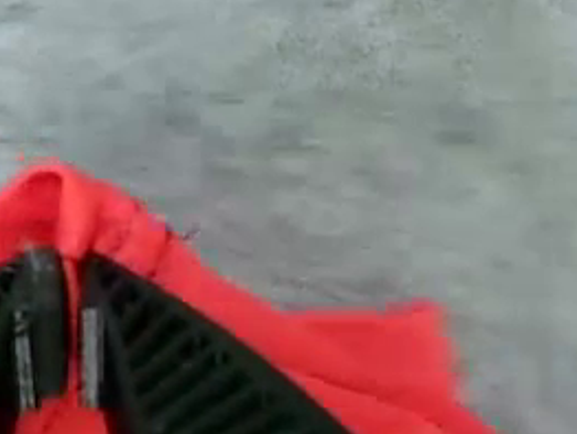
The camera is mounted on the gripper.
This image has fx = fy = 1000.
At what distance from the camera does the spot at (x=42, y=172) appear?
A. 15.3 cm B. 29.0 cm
A.
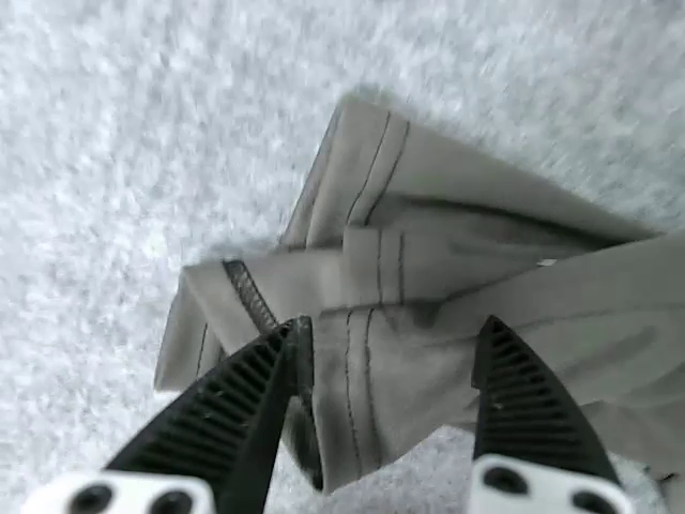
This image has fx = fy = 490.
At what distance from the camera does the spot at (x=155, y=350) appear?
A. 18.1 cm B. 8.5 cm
A.
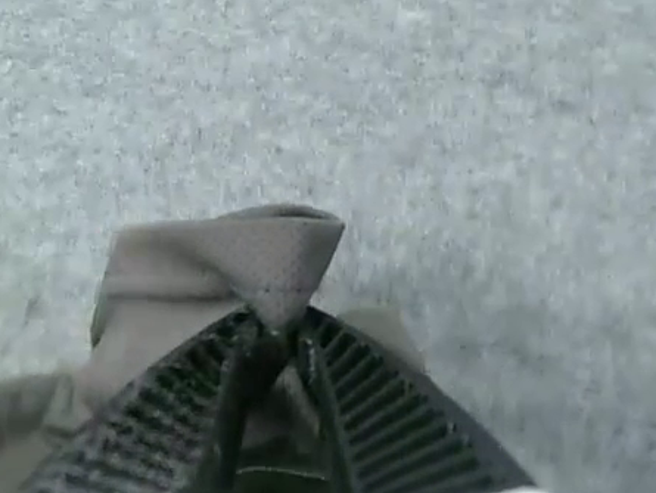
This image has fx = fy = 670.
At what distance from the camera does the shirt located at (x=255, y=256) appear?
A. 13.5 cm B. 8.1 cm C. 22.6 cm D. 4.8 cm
A.
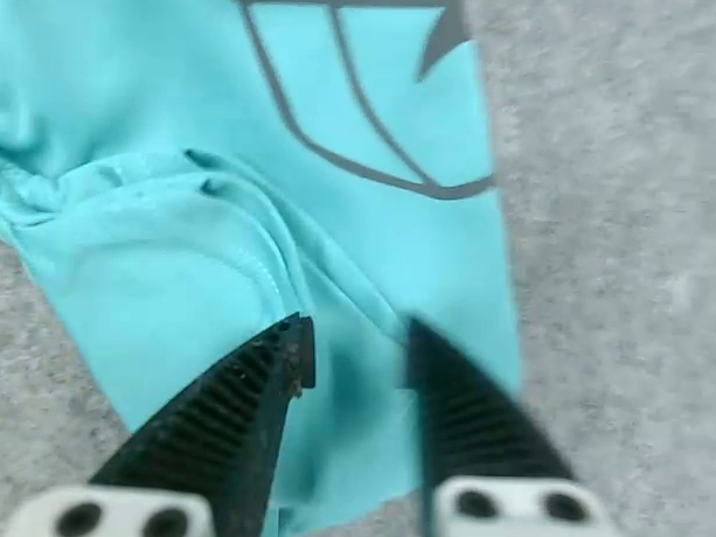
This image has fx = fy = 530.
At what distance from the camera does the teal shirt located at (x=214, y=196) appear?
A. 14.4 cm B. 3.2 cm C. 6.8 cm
A.
